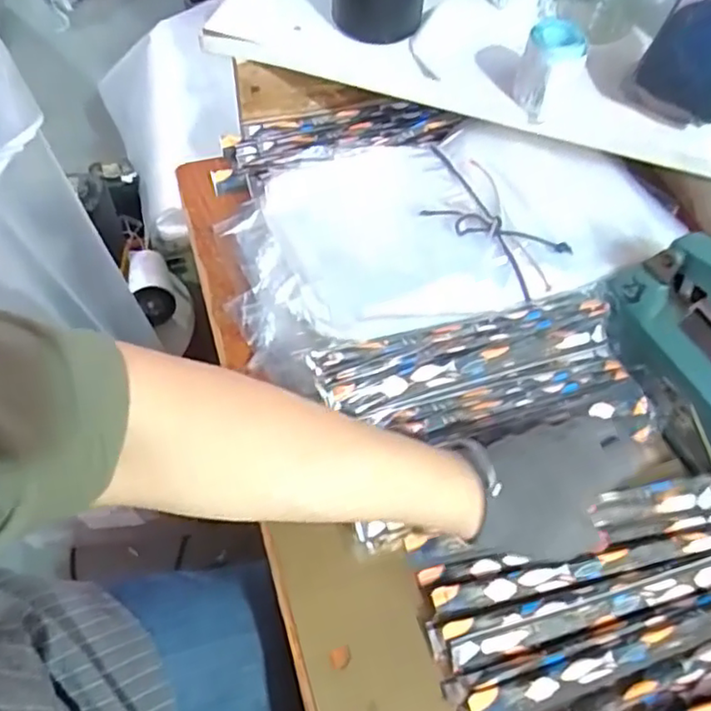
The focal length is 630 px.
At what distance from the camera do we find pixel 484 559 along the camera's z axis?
44.1 cm

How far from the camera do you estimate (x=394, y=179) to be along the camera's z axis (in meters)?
0.542

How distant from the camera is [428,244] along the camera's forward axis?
526mm

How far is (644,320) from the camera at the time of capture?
1.613ft

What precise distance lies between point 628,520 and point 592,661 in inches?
4.22

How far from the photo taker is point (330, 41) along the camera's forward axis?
1.872 feet

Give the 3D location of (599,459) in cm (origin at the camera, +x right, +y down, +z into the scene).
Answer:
(15.4, 6.6, 39.8)

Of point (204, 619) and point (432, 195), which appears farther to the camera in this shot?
point (432, 195)

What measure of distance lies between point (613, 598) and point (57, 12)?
71.84 inches

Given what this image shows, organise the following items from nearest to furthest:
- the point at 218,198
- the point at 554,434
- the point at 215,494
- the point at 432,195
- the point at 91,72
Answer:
the point at 215,494 → the point at 554,434 → the point at 432,195 → the point at 218,198 → the point at 91,72

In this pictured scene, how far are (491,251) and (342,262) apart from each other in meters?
0.124

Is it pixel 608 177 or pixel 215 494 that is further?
pixel 608 177

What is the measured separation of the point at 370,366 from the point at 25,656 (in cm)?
27.1

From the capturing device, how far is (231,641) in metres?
0.466

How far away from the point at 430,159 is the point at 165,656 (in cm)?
45.4

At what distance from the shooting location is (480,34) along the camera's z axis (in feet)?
1.905

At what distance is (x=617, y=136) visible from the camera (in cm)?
54.2

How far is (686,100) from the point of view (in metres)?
0.518

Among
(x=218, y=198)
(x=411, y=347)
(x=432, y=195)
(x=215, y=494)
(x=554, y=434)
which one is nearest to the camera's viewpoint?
(x=215, y=494)

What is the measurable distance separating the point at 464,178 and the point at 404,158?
57 millimetres

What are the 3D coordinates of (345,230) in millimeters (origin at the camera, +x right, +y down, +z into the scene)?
(-8, -106, 531)

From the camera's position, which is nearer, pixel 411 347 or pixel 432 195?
pixel 411 347

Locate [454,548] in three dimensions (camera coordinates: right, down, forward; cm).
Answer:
(7.1, 13.7, 44.6)
